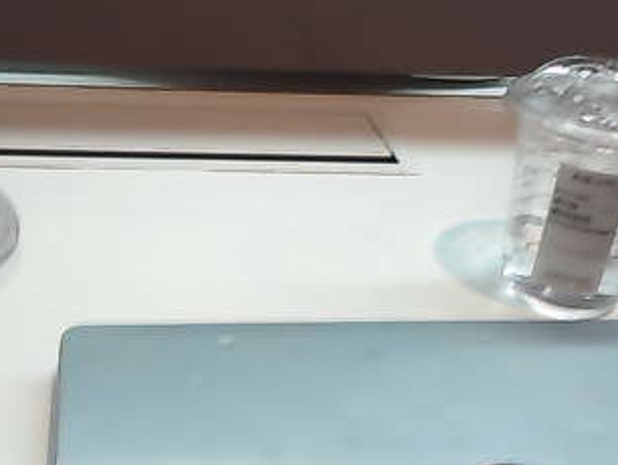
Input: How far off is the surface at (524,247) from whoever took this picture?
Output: 48.4 centimetres
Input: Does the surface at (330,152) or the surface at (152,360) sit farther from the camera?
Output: the surface at (330,152)
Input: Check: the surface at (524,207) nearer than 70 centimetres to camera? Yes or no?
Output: yes
